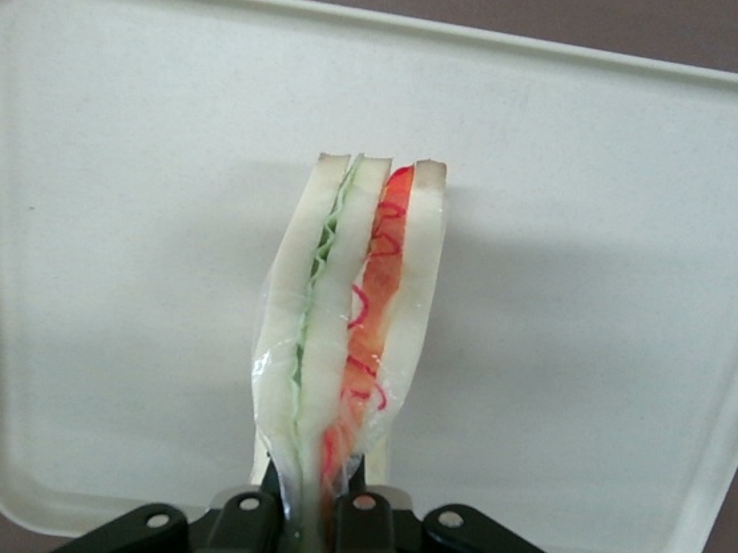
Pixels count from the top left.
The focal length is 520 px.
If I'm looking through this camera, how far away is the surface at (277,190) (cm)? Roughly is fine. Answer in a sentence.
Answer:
The camera sees the surface at (277,190) at a depth of 23 centimetres.
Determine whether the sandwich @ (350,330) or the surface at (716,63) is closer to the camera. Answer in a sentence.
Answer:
Comparing the sandwich @ (350,330) and the surface at (716,63), the smaller distance from the camera belongs to the sandwich @ (350,330).
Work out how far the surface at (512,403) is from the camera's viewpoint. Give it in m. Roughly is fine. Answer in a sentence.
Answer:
The surface at (512,403) sits 0.26 metres from the camera.
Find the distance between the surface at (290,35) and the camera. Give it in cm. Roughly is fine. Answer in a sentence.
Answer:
The distance between the lens and the surface at (290,35) is 21 centimetres.
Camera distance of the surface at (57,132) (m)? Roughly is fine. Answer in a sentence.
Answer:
The z-distance from the camera to the surface at (57,132) is 0.22 metres.
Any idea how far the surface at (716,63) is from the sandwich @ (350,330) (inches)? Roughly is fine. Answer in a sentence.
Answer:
The estimated distance from the sandwich @ (350,330) to the surface at (716,63) is 8 inches.
